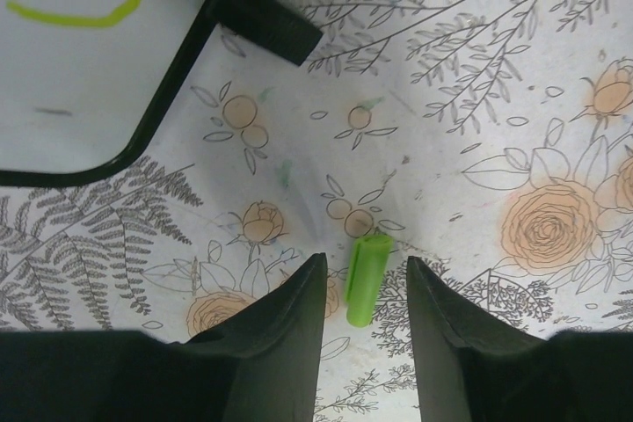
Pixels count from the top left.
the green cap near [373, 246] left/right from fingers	Right: 0.2 cm.
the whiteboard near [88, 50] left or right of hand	Left.
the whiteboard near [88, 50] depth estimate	9.1 cm.
